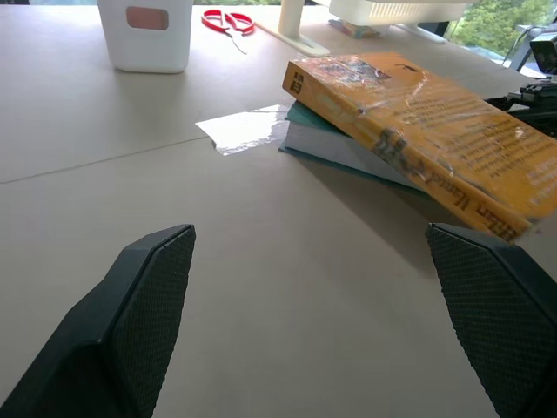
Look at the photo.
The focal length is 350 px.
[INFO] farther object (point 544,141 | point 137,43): point 137,43
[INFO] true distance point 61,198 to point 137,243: 177 mm
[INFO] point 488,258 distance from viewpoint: 74 mm
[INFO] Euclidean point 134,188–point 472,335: 223 mm
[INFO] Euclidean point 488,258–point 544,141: 282 mm
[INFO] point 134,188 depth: 241 mm
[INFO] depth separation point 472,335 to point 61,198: 142 mm
